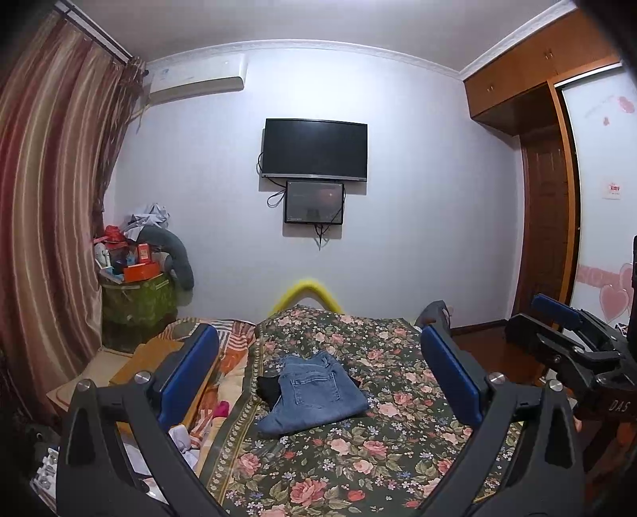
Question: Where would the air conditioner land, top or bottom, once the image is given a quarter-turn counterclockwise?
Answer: Bottom

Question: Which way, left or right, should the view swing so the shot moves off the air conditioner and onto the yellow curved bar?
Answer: Right

